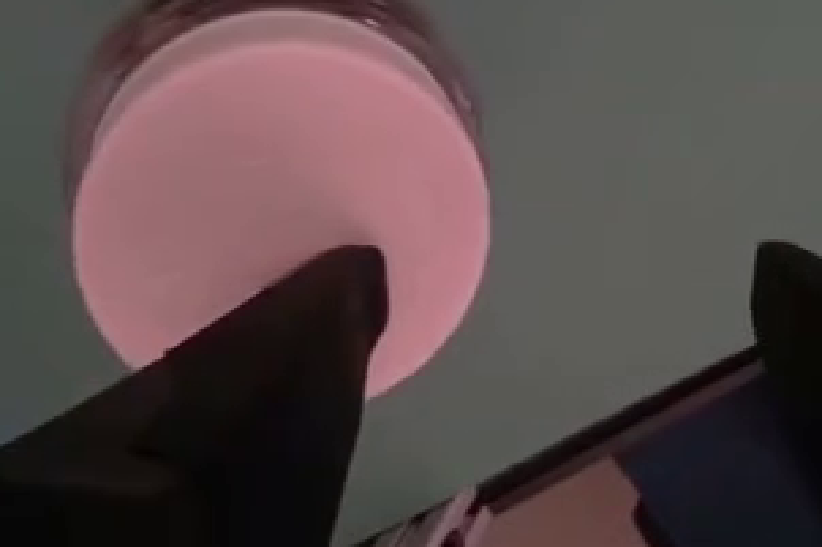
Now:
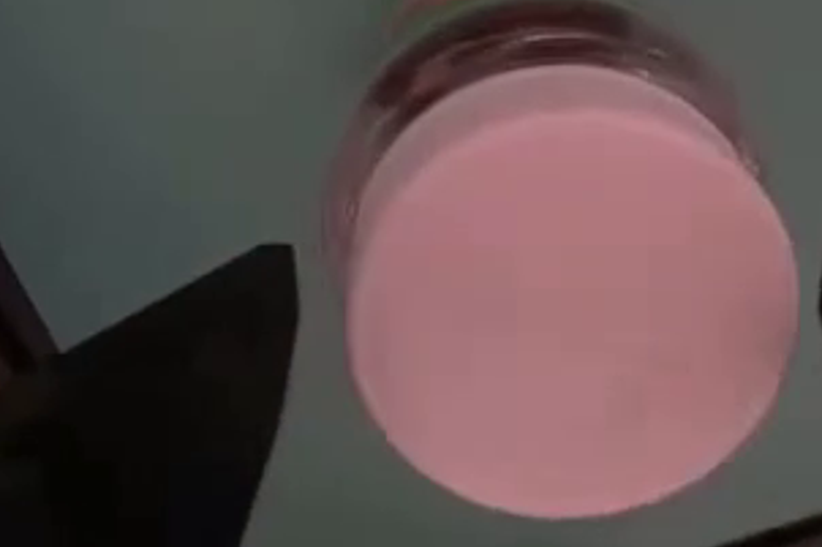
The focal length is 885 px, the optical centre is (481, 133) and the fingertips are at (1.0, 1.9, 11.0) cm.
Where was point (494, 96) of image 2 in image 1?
[212, 34]
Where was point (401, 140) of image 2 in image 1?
[127, 82]
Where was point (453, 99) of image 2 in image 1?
[176, 41]
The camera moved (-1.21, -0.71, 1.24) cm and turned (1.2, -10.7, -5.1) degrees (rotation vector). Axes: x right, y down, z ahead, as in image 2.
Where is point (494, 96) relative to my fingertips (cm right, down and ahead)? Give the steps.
Same point in image 1: (212, 34)
Lens distortion: small
Corrected for the turn = (212, 34) rotated by (-1.2, 10.7, 5.1) degrees = (393, 41)
Disparity in x = 393 - 494 = -101 px
Pixels from centre = 393 - 481 = -88 px
Depth = (focal length * move right - pixels from centre * move ahead) / disparity = (885 * (-1.21) - (-88) * 1.24) / (-101) = (-1070.85 - (-109.12)) / (-101) = -961.73 / (-101) = 9.5 cm
Right of the camera = (x - centre x) * depth / focal length = (494 - 481) * 9.5 / 885 = 0.1 cm
Down from the camera = (y - centre y) * depth / focal length = (96 - 133) * 9.5 / 885 = -0.4 cm
Offset = (right, down, depth) - fingertips = (0.1, -0.4, 9.5) - (1.0, 1.9, 11.0) = (-0.9, -2.3, -1.5) cm
Between the fingers? no
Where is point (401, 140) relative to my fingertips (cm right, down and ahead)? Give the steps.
Same point in image 1: (127, 82)
Lens distortion: small
Corrected for the turn = (127, 82) rotated by (-1.2, 10.7, 5.1) degrees = (312, 80)
Disparity in x = 312 - 401 = -89 px
Pixels from centre = 312 - 481 = -169 px
Depth = (focal length * move right - pixels from centre * move ahead) / disparity = (885 * (-1.21) - (-169) * 1.24) / (-89) = (-1070.85 - (-209.56)) / (-89) = -861.29 / (-89) = 9.7 cm
Right of the camera = (x - centre x) * depth / focal length = (401 - 481) * 9.7 / 885 = -0.9 cm
Down from the camera = (y - centre y) * depth / focal length = (140 - 133) * 9.7 / 885 = 0.1 cm
Offset = (right, down, depth) - fingertips = (-0.9, 0.1, 9.7) - (1.0, 1.9, 11.0) = (-1.9, -1.8, -1.3) cm
Between the fingers? no
